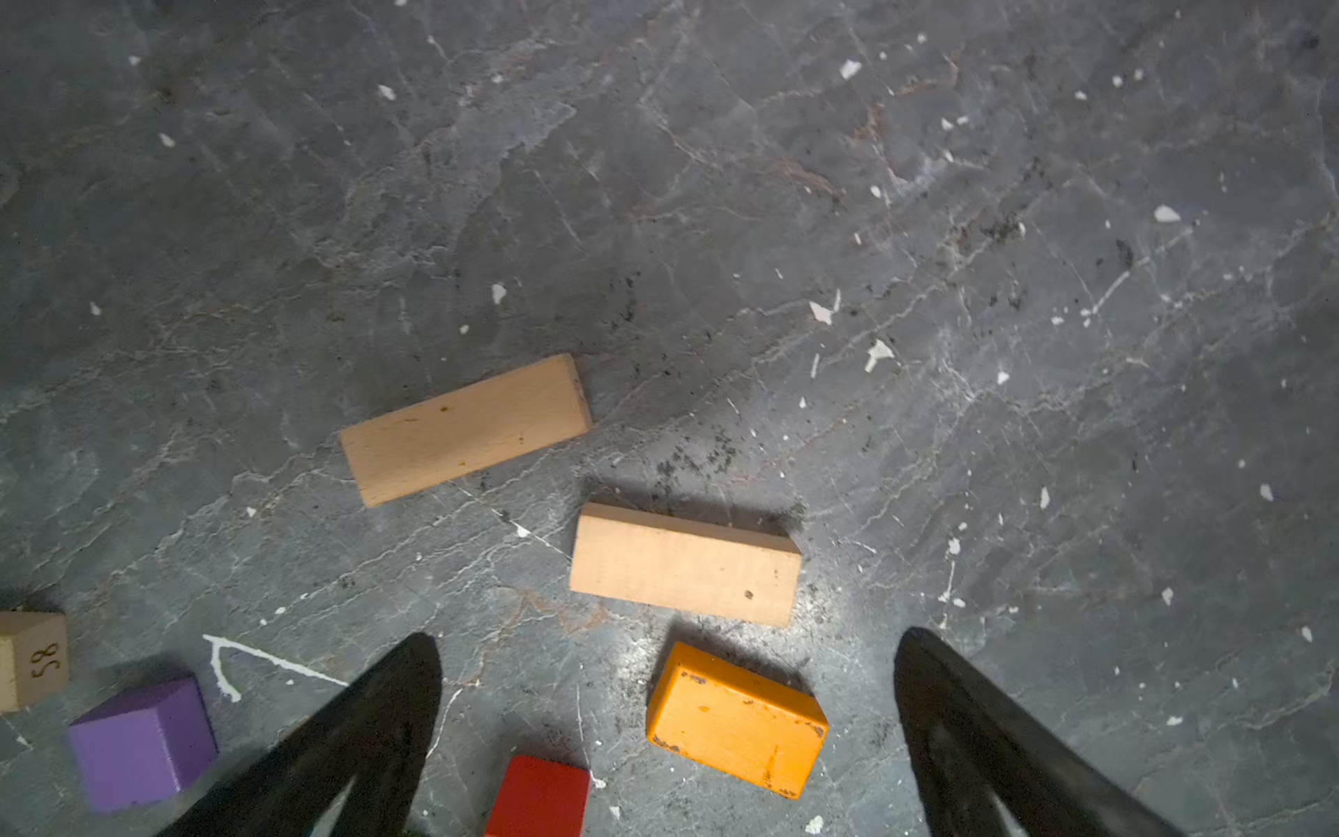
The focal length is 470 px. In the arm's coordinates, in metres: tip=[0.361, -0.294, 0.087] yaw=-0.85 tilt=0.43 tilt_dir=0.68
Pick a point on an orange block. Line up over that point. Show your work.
Orange block: pixel (736, 720)
Going straight down, the gripper lands at: (659, 555)
Offset right in the image ≈ 0.027 m
Offset up in the image ≈ -0.054 m
Image right, in the arm's axes = (cos(yaw), sin(yaw)) = (cos(-0.85), sin(-0.85)) = (0.660, -0.751)
Image up, in the arm's axes = (-sin(yaw), cos(yaw)) = (0.751, 0.660)
Move = offset right × image right + offset up × image up = 0.027 × (0.660, -0.751) + (-0.054) × (0.751, 0.660) = (-0.023, -0.056) m
New position = tip + move = (0.361, -0.294) + (-0.023, -0.056) = (0.338, -0.350) m
Distance to move = √((-0.023)² + (-0.056)²) = 0.061 m
Lined up to begin with (within 0.02 m)? 0.061 ≥ 0.02, so no
